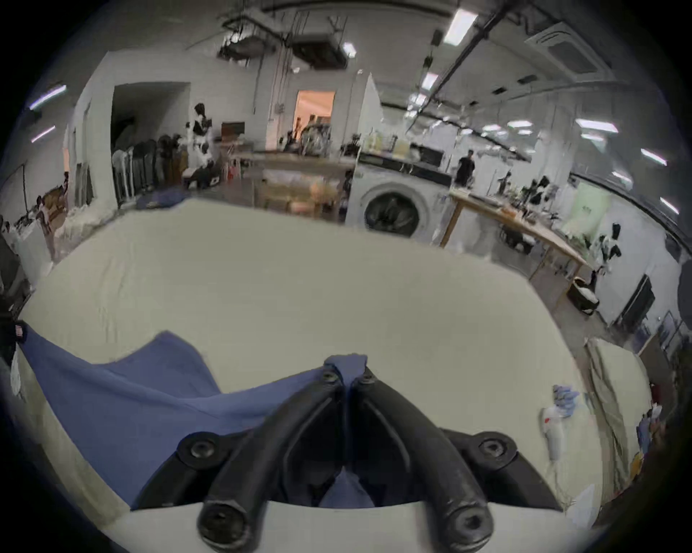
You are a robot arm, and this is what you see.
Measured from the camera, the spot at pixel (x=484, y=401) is 28.4 cm away.
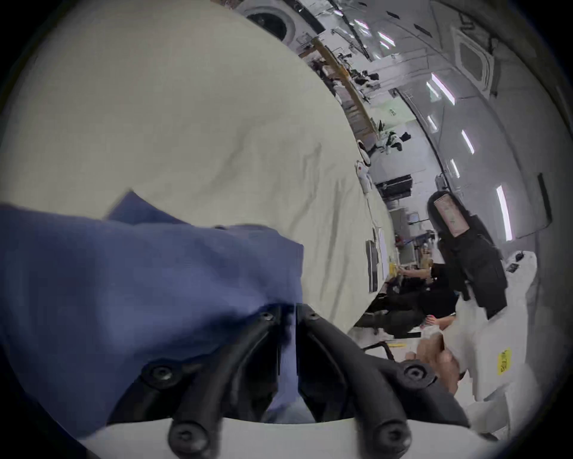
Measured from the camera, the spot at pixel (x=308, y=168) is 28.6 cm away.
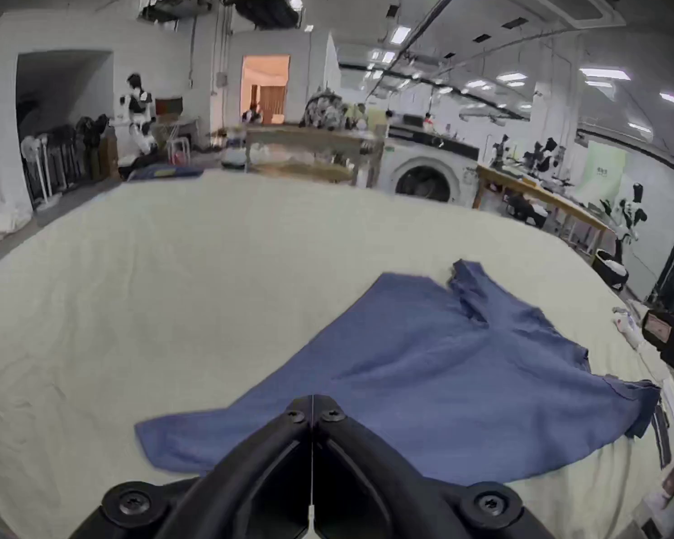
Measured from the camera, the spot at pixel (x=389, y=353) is 30.2 cm away.
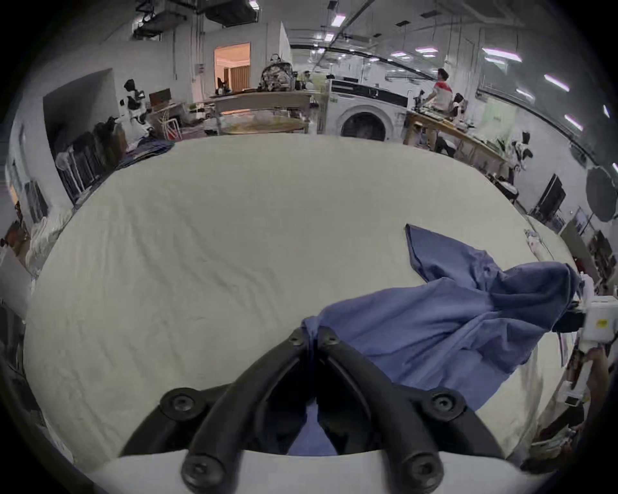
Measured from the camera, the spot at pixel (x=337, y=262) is 26.1 cm away.
